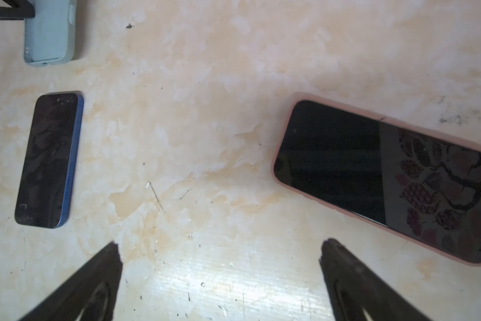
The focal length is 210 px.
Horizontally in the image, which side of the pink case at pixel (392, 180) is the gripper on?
left

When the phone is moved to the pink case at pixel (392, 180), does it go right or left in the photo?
right

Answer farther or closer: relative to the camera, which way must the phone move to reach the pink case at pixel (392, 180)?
closer

